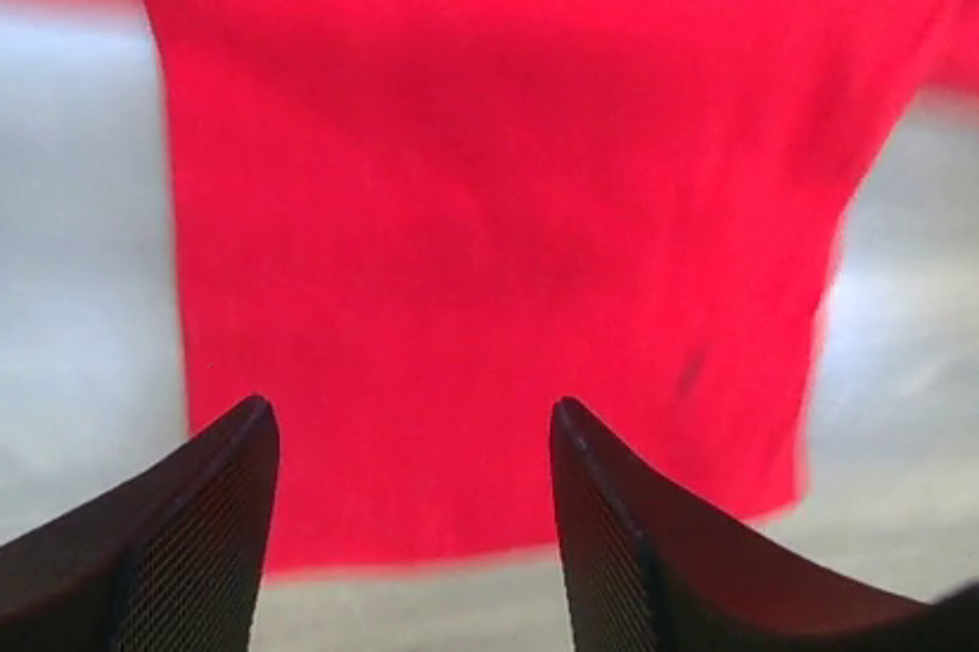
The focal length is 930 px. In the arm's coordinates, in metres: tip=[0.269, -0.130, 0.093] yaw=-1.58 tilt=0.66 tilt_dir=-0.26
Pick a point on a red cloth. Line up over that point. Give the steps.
Red cloth: at (548, 20)
Spot straight below the gripper: (360, 307)
Offset right in the image ≈ 0.044 m
Offset up in the image ≈ 0.065 m
Image right, in the arm's axes = (cos(yaw), sin(yaw)) = (cos(-1.58), sin(-1.58)) = (-0.009, -1.000)
Image up, in the arm's axes = (-sin(yaw), cos(yaw)) = (1.000, -0.009)
Move = offset right × image right + offset up × image up = 0.044 × (-0.009, -1.000) + 0.065 × (1.000, -0.009) = (0.065, -0.045) m
Target = tip + move = (0.269, -0.130) + (0.065, -0.045) = (0.334, -0.175) m
Length of the move = √(0.065² + (-0.045)²) = 0.079 m
Lined up before moving (within 0.02 m)? 0.079 ≥ 0.02, so no
